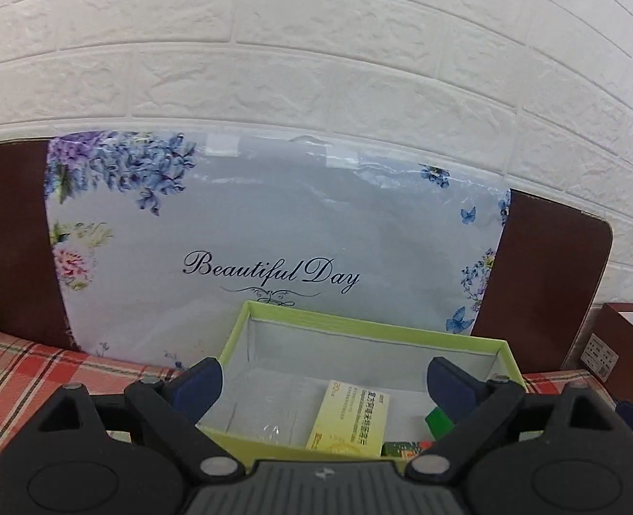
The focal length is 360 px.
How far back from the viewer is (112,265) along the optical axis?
0.328 metres

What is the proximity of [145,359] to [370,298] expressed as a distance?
0.272 metres

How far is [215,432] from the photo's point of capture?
8.33 inches

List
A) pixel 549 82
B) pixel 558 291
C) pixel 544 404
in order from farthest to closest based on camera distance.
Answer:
pixel 558 291, pixel 549 82, pixel 544 404

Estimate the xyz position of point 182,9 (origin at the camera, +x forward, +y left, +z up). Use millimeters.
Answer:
(263, 127, 236)

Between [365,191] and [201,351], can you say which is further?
[201,351]

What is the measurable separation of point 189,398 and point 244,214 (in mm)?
235

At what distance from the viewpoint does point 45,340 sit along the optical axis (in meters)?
0.360

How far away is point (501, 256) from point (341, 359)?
21.3 centimetres

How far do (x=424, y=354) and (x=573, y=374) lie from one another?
0.307 m

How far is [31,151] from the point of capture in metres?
0.279

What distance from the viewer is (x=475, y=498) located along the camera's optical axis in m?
0.045

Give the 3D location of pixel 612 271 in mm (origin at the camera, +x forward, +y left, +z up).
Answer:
(423, -465, -15)

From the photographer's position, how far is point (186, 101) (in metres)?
0.301

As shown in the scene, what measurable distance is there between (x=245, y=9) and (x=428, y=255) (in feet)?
0.996

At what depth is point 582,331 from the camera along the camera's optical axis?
1.495ft

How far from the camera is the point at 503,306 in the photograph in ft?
1.294

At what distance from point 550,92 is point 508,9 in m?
0.108

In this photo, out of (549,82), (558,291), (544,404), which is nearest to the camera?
(544,404)

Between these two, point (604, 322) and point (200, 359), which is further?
point (604, 322)

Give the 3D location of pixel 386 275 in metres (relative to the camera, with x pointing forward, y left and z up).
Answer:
(0.361, -0.071, -0.018)

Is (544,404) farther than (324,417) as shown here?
No

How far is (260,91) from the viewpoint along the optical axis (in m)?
0.305
